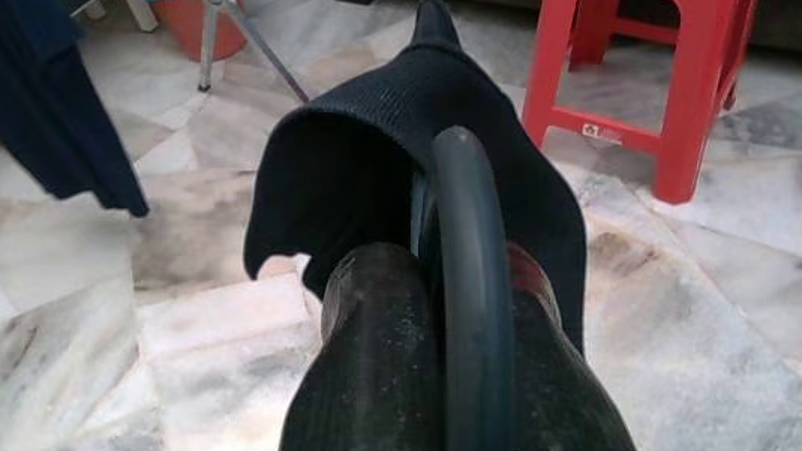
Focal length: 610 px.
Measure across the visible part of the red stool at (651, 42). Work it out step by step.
Physical size ~ 36.7 cm
Endpoints: (540, 16), (740, 64)
Size in pixels = sqrt((740 - 540)**2 + (64 - 16)**2) = 206 px
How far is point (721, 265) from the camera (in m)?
1.010
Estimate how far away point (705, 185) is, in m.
1.125
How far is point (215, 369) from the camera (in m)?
1.019
